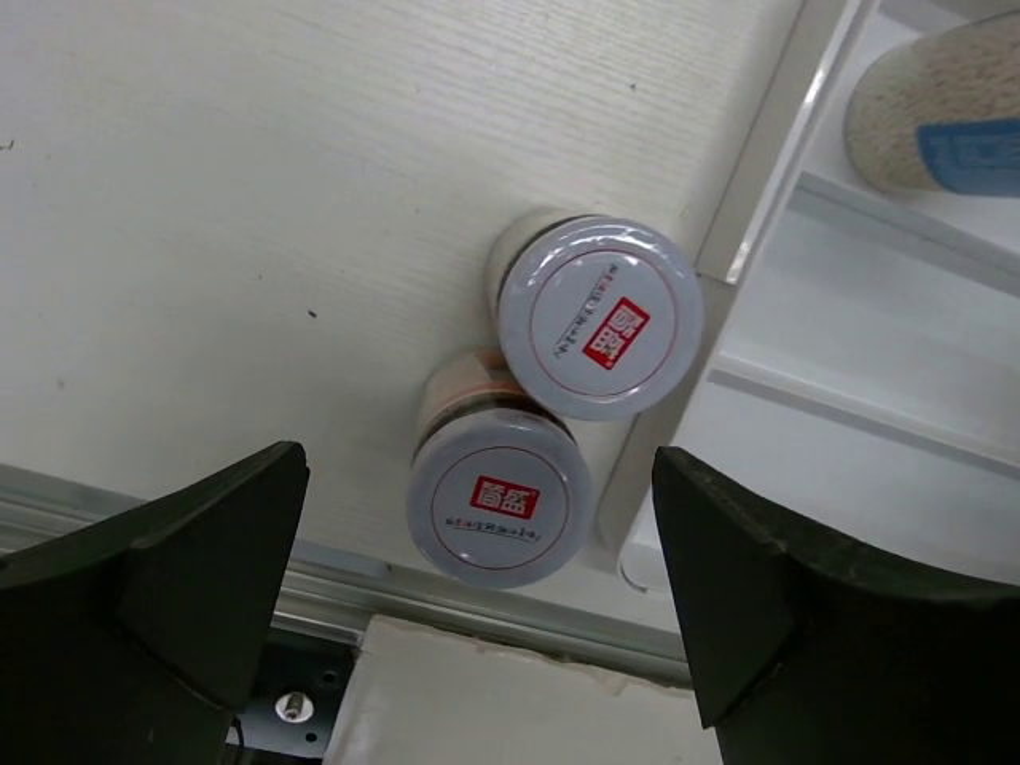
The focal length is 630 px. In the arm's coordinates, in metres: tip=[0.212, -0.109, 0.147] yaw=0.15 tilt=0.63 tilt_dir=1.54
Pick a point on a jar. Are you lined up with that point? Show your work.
Jar: pixel (501, 494)
Going straight down, the gripper lands at: (450, 345)
Offset right in the image ≈ 0.012 m
Offset up in the image ≈ -0.029 m
Image right, in the arm's axes = (cos(yaw), sin(yaw)) = (cos(0.15), sin(0.15)) = (0.989, 0.149)
Image up, in the arm's axes = (-sin(yaw), cos(yaw)) = (-0.149, 0.989)
Move = offset right · image right + offset up · image up = 0.012 · (0.989, 0.149) + (-0.029) · (-0.149, 0.989) = (0.016, -0.027) m
New position = tip + move = (0.212, -0.109) + (0.016, -0.027) = (0.228, -0.136) m
Distance to move = √(0.016² + (-0.027)²) = 0.031 m
Lined up (within 0.02 m)? 0.031 ≥ 0.02, so no
